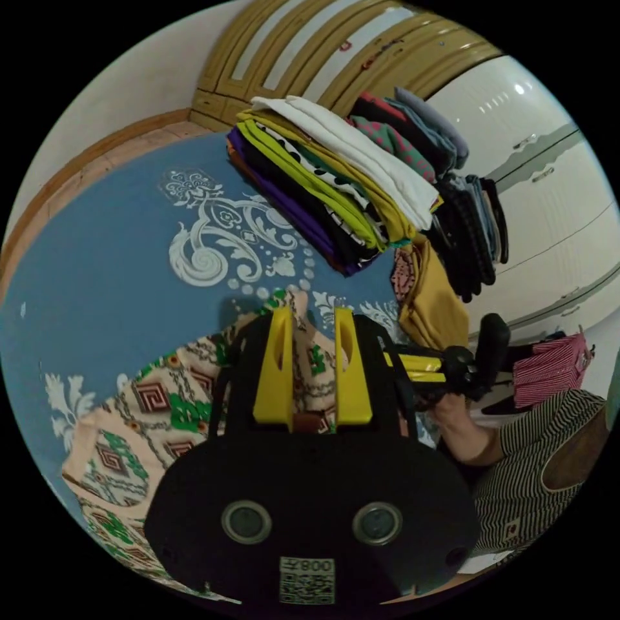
Q: What's the distance to the surface at column 399, row 263 from the camera position? No need to be exact.
A: approx. 47 centimeters
Q: Which one is closer to the lens, the surface at column 364, row 267 or the surface at column 404, row 301, in this image?
A: the surface at column 364, row 267
Q: 50 centimeters: is the surface at column 245, row 262 farther than that from the camera? Reply YES or NO.
A: NO
